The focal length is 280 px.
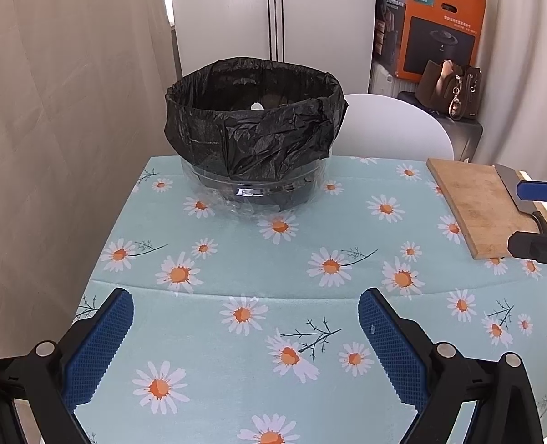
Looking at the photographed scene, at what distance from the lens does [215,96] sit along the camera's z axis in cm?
44.4

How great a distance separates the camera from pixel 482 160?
1027mm

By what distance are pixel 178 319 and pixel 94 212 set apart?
50.4 centimetres

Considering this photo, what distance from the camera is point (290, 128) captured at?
0.910 ft

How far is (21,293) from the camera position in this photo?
1.162 feet

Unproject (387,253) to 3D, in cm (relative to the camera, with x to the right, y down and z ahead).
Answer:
(16.6, 4.7, 38.4)

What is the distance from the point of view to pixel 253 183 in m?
0.335

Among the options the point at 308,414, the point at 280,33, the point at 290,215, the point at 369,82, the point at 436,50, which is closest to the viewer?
the point at 308,414

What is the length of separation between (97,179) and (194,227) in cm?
43.6

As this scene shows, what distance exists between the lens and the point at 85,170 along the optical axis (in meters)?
0.585

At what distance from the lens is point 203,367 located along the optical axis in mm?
273

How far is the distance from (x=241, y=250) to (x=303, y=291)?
104 mm

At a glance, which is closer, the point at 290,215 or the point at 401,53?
the point at 290,215

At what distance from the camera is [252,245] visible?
0.393 m

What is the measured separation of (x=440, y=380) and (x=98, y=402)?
1.111 ft

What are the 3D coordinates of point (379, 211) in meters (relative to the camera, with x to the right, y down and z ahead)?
(0.176, -0.017, 0.441)

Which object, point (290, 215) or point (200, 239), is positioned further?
point (290, 215)

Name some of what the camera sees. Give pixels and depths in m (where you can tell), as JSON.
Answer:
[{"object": "orange box", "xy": [441, 26], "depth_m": 0.817}, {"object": "handbag", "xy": [455, 94], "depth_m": 0.871}, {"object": "small white scrap", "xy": [255, 106]}, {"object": "wooden cutting board", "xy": [482, 203], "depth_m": 0.433}, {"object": "black bag", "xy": [252, 135], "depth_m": 0.277}, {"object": "daisy-print table", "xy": [291, 371], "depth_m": 0.275}]
